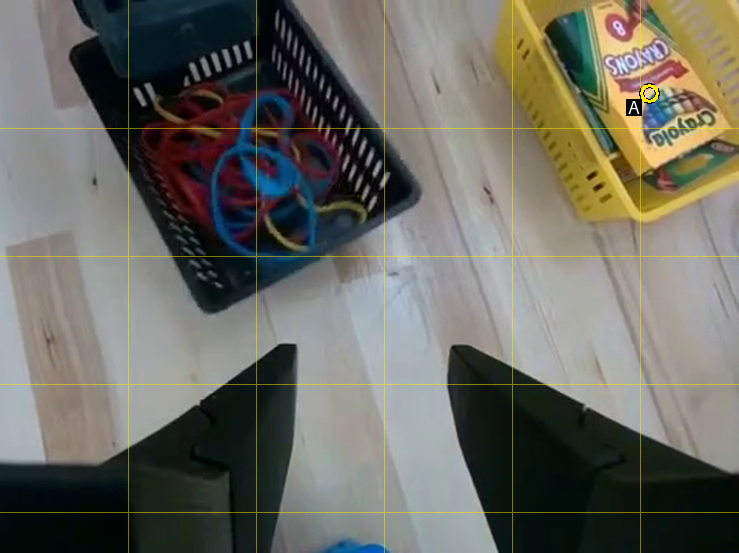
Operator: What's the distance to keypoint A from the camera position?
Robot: 27.1 centimetres
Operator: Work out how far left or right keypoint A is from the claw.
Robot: 16.5 centimetres right
